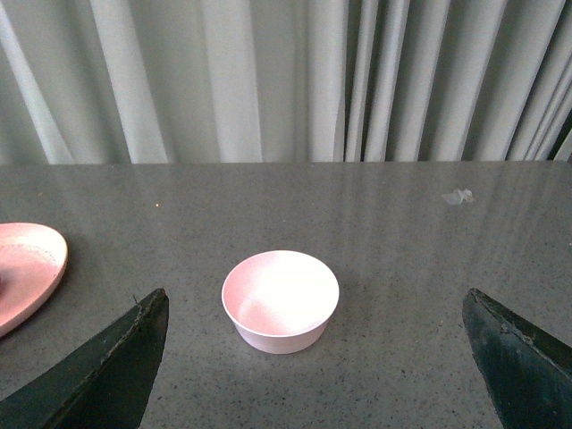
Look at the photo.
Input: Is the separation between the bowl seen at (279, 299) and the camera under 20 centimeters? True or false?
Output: False.
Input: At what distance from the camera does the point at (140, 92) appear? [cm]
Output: 64.2
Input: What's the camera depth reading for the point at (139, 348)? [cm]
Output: 8.2
